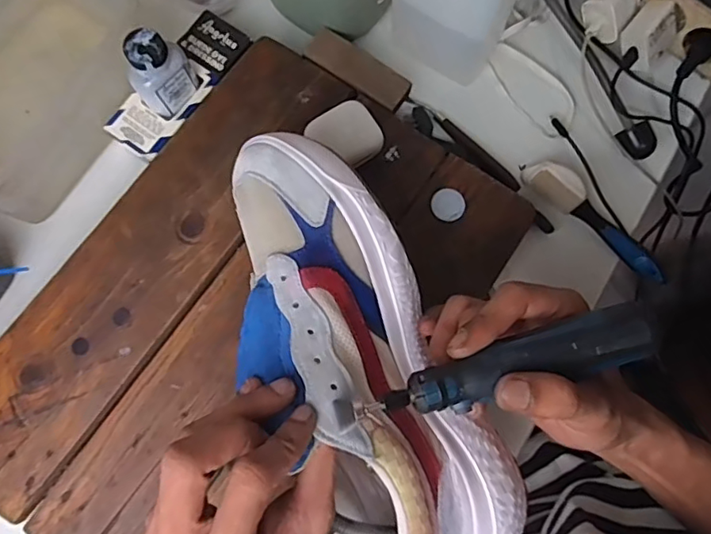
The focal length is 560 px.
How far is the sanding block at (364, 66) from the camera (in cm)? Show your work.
Endpoints: (312, 37), (406, 100)
Real span ≈ 9.6 cm
Span in the image = √((406 - 312)² + (100 - 37)²) = 113 px
Distance = focal length × real span / span in the image = 560 × 9.6 / 113 = 47.6 cm
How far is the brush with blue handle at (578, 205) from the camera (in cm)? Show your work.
Endpoints: (525, 167), (662, 278)
Real span ≈ 15.0 cm
Span in the image = √((662 - 525)² + (278 - 167)²) = 176 px
Distance = focal length × real span / span in the image = 560 × 15.0 / 176 = 47.7 cm
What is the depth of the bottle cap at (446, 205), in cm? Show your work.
Endpoints: (430, 205), (466, 206)
Real span ≈ 2.9 cm
Span in the image = √((466 - 430)² + (206 - 205)²) = 36 px
Distance = focal length × real span / span in the image = 560 × 2.9 / 36 = 45.1 cm
